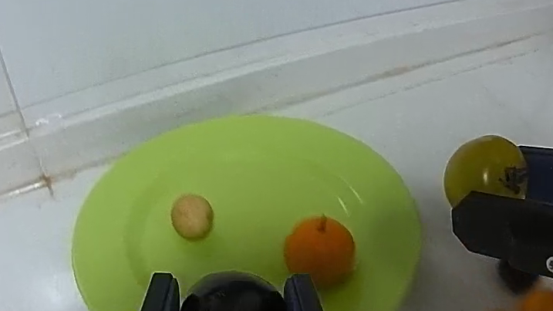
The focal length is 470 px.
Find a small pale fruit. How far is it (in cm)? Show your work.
Location: (192, 217)
Edge pixels: (191, 194), (191, 241)
Span in the image = 241 - 194 = 47 px
Actual span ≈ 2.9 cm
Depth = focal length × actual span / span in the image = 470 × 2.9 / 47 = 29.0 cm
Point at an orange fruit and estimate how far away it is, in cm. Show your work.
Location: (319, 249)
Edge pixels: (290, 233), (354, 269)
Span in the image = √((354 - 290)² + (269 - 233)²) = 73 px
Actual span ≈ 4.1 cm
Depth = focal length × actual span / span in the image = 470 × 4.1 / 73 = 26.4 cm
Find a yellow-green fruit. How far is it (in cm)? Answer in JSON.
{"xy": [483, 168], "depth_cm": 12.9}
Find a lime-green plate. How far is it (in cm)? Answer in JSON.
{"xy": [360, 176], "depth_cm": 31.7}
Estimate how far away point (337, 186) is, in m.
0.320
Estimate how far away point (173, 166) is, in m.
0.345
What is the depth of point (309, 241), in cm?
24.9
